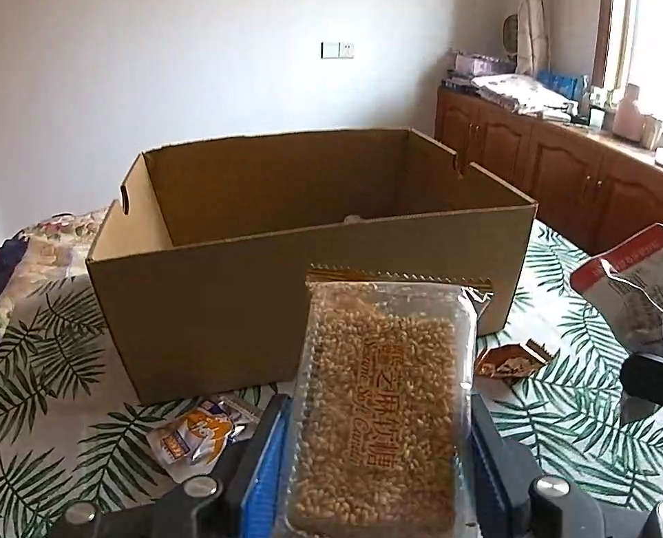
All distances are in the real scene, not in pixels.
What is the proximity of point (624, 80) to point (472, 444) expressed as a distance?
211.7 cm

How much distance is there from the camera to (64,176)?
1.773 m

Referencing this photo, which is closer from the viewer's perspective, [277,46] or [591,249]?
[591,249]

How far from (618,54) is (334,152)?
184.1 cm

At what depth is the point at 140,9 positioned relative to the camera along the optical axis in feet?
4.972

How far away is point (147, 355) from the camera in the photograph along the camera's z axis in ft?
0.834

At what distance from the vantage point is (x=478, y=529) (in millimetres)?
81

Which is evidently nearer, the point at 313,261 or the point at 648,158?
the point at 313,261

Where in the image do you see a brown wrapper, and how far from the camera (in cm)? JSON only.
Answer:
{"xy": [510, 360], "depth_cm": 29.4}

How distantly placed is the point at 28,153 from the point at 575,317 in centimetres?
224.9

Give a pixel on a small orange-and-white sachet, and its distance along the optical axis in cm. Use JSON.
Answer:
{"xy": [197, 435], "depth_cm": 23.9}

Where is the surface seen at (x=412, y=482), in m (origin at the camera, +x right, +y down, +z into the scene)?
(0.019, 0.051, 0.091)

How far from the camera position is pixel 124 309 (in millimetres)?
232

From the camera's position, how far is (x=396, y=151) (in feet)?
1.560

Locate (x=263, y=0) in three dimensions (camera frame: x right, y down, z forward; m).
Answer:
(-0.351, -1.254, 1.677)

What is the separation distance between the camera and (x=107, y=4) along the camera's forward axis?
56.71 inches

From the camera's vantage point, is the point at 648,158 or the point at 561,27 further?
the point at 561,27

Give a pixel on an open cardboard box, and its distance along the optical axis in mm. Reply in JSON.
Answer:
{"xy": [307, 246], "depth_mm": 244}

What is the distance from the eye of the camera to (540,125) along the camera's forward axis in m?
1.500

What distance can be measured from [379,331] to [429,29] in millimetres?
2308
